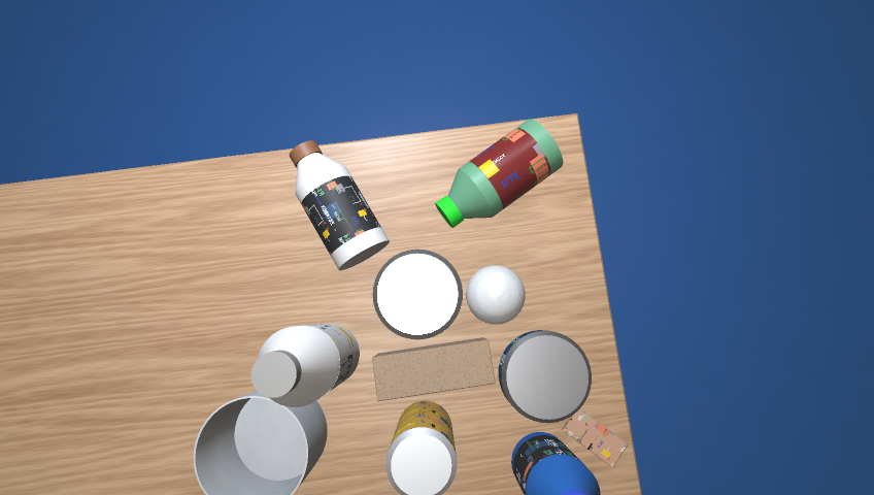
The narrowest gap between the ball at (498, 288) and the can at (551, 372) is 1.9 cm.
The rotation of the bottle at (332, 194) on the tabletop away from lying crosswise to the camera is 59 deg.
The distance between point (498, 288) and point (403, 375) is 11.6 cm.
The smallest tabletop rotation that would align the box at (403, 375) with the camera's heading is 81 deg.
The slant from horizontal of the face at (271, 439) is 0 deg.
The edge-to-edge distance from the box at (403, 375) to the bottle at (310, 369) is 1.9 cm.
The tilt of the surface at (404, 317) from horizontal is 0 deg.
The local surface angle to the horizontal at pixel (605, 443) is 0 deg.
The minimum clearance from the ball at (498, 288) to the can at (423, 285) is 0.7 cm.
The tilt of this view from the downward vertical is 7 deg.
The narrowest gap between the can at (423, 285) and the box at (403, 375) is 1.1 cm.
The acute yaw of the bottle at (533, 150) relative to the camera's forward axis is 53 deg.
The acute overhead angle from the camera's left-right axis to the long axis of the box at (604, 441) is 36 deg.
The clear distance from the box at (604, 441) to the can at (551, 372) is 0.5 cm.
